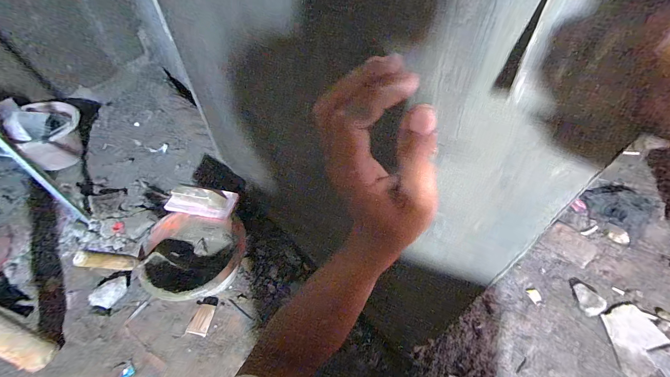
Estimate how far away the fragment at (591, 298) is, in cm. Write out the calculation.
Endpoints: (572, 286), (603, 311)
Real span ≈ 11.2 cm
Span in pixels = √((603 − 572)² + (311 − 286)²) = 40 px
Focal length ≈ 300 px
Depth = focal length × real span ÷ span in pixels = 300 × 11.2 ÷ 40 = 84.0 cm
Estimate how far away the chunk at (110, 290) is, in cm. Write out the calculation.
Endpoints: (92, 306), (123, 275)
Real span ≈ 12.1 cm
Span in pixels = √((123 − 92)² + (306 − 275)²) = 44 px
Depth = focal length × real span ÷ span in pixels = 300 × 12.1 ÷ 44 = 82.5 cm
